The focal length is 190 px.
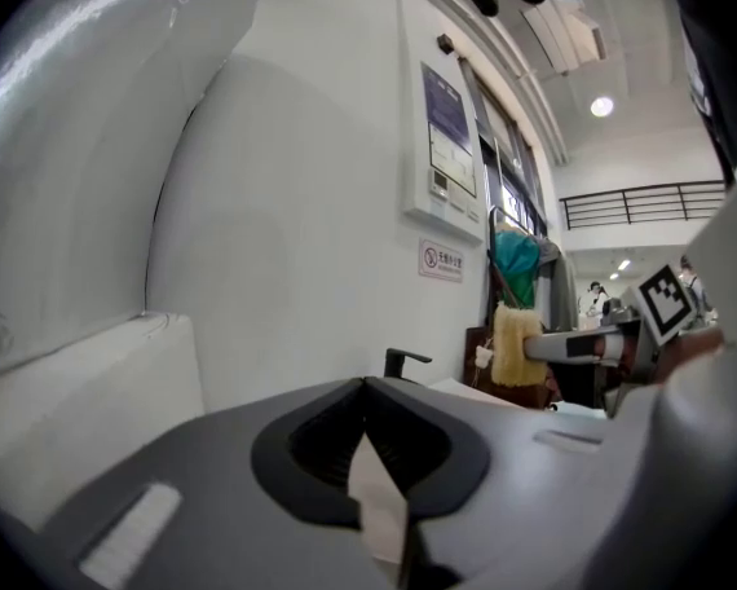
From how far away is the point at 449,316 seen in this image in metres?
0.673

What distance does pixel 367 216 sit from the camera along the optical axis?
1.545 ft

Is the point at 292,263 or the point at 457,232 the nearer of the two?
the point at 292,263

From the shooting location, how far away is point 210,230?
10.88 inches

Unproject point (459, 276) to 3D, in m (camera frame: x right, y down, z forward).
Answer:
(0.346, -0.069, 0.703)

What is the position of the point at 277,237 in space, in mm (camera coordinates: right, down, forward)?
(-179, -113, 350)

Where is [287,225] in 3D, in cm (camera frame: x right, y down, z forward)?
(-16.2, -13.9, 36.0)

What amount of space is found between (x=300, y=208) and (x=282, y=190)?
0.176 ft

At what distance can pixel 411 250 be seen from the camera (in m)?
0.563

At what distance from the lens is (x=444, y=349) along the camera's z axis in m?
0.663

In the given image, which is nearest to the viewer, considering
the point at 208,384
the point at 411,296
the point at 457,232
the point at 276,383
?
the point at 208,384

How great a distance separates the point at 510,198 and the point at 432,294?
2.209 meters

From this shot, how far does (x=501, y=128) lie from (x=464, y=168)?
9.549 ft

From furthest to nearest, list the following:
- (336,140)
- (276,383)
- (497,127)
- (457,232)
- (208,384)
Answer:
(497,127) > (457,232) > (336,140) > (276,383) > (208,384)

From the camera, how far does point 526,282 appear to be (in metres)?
0.751

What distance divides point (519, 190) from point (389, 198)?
2753mm

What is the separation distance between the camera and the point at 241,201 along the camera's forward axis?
303 millimetres

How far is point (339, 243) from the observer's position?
429mm

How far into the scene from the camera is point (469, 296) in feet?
2.433

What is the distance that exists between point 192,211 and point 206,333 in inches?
8.68

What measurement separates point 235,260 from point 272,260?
0.223 ft

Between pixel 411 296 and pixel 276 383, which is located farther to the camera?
pixel 411 296

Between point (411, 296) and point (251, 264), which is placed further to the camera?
point (411, 296)
